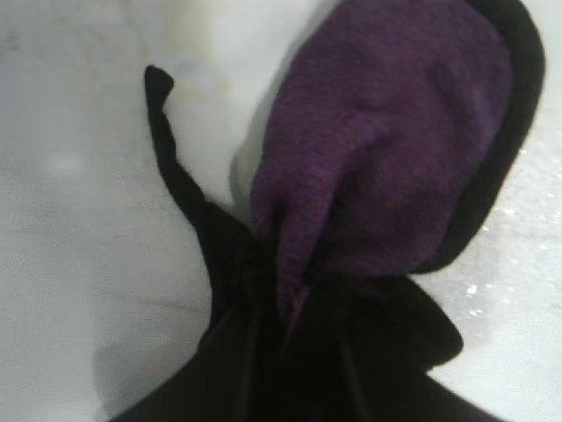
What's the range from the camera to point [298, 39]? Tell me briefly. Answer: Somewhere near 4.7 inches.
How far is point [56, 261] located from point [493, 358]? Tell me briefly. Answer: Straight line: 5.1 inches.
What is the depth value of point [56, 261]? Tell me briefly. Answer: Looks like 5.2 inches.
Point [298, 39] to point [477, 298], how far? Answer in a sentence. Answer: It comes to 3.5 inches.
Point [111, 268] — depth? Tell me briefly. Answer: Estimated at 5.2 inches.
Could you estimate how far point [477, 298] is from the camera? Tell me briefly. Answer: 5.2 inches or so.
